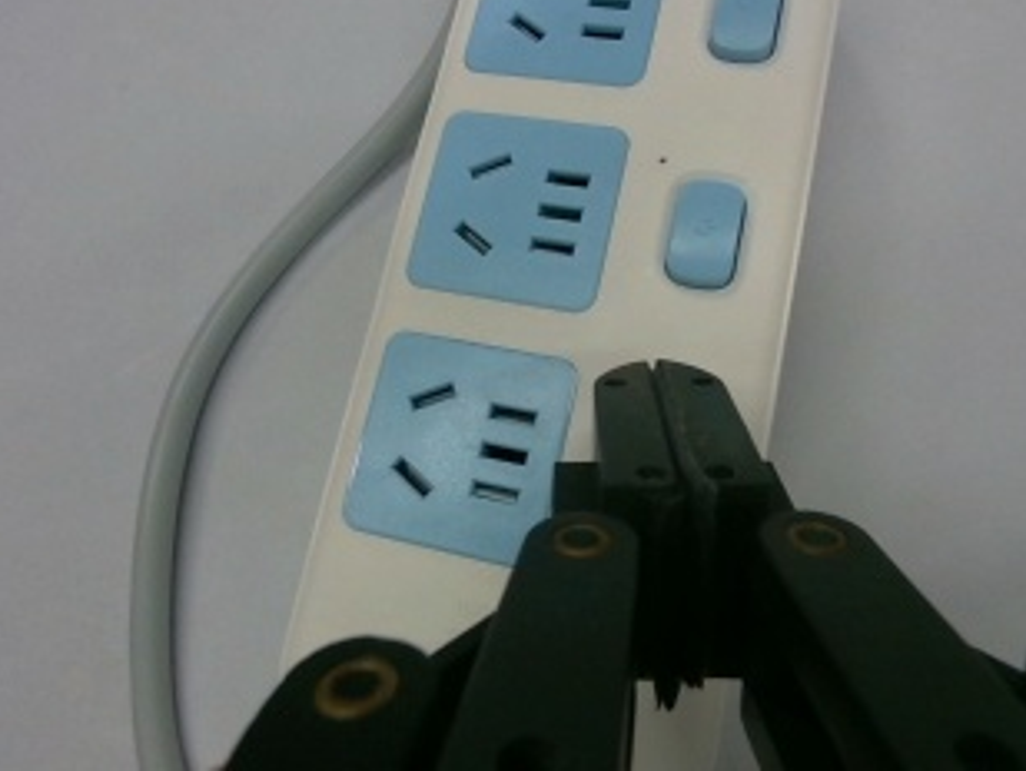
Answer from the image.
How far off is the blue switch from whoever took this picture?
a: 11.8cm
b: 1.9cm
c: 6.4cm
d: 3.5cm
a: 11.8cm
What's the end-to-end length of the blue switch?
1.9cm
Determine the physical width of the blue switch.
1.1cm
